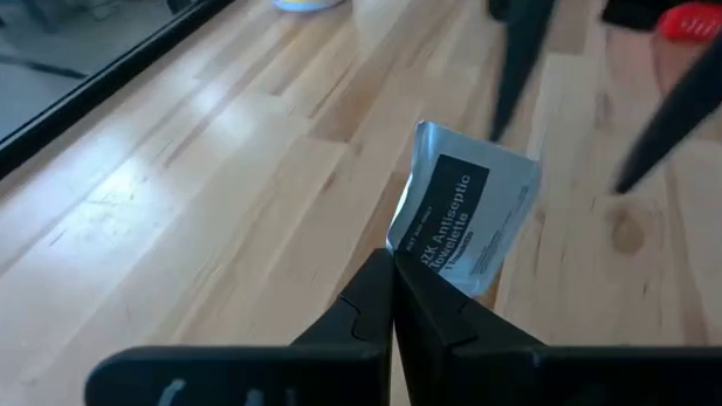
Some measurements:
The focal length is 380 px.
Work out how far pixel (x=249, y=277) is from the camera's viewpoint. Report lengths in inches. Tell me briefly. Relative to the camera, pixel (x=249, y=277) sits at a depth of 9.2 in.
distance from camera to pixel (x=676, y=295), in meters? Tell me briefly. Looking through the camera, pixel (x=676, y=295) is about 0.197 m away.
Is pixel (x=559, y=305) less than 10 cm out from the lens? nope
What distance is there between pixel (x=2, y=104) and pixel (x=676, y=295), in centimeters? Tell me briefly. Pixel (x=676, y=295) lies at a distance from pixel (x=2, y=104) of about 301.3 cm.
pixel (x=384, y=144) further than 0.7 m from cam nope
